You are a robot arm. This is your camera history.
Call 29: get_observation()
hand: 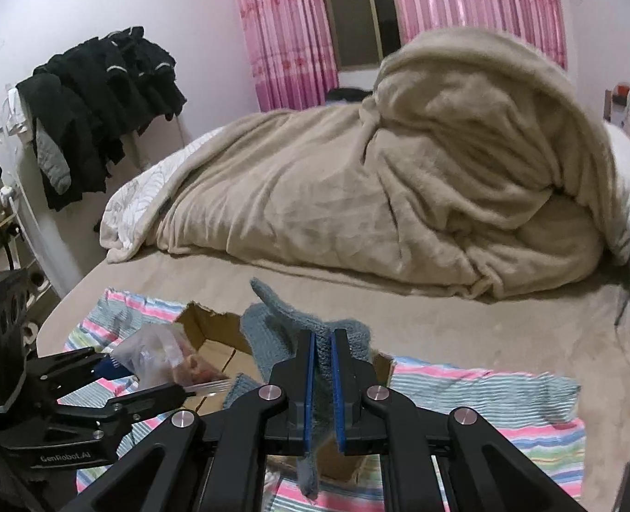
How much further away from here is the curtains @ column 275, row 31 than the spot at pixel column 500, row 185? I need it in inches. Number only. 72.5
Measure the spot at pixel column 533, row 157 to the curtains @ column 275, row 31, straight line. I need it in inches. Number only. 114.5
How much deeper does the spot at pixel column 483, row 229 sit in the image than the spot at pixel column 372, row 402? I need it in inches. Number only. 11.1
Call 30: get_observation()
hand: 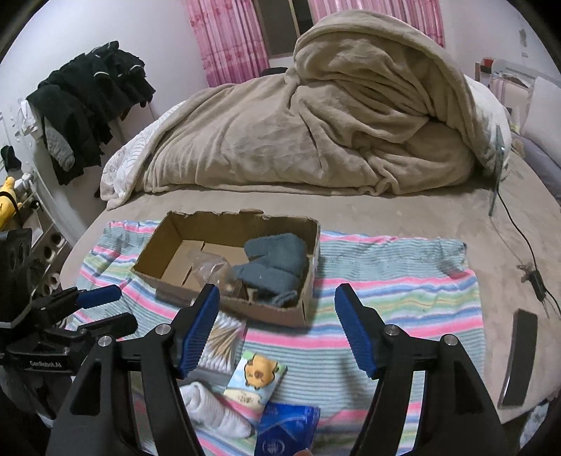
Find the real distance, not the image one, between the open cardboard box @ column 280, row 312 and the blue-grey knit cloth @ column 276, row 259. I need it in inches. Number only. 3.0
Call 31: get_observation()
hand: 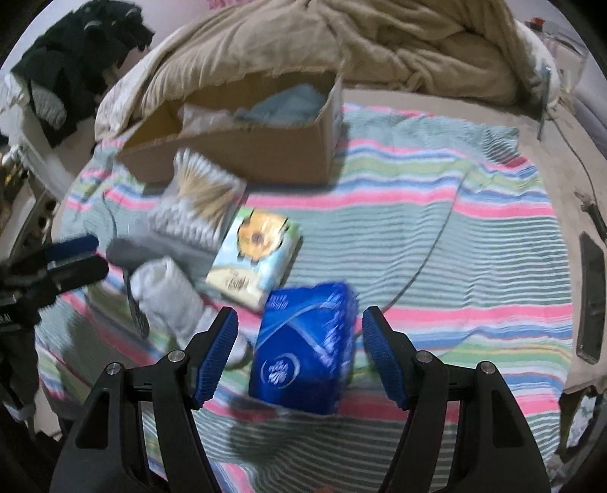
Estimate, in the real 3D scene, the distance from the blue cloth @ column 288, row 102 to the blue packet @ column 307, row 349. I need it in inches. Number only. 8.6
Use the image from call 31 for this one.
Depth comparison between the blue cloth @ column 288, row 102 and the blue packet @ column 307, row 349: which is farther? blue cloth
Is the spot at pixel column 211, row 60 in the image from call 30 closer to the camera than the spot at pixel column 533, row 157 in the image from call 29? Nope.
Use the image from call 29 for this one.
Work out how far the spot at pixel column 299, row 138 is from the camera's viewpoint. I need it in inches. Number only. 23.7
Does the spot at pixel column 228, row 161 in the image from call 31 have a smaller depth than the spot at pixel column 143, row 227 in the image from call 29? Yep.
